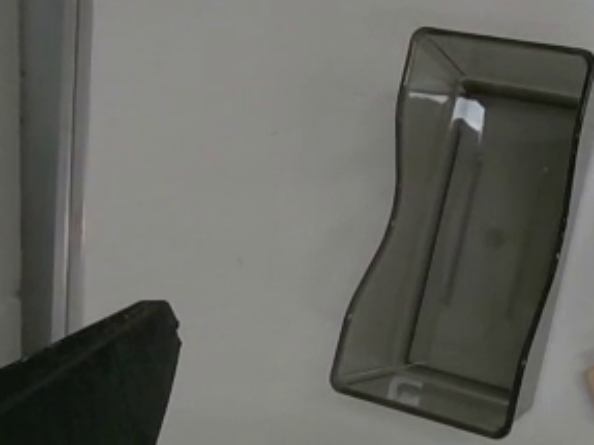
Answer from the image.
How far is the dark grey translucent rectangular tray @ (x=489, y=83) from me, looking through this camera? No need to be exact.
38 cm.
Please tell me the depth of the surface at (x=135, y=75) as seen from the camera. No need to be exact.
I'd estimate 49 cm.
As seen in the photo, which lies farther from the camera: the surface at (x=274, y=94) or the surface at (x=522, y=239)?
My answer is the surface at (x=274, y=94).
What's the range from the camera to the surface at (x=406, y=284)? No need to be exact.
39 cm.
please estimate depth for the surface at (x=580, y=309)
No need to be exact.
I'd estimate 36 cm.
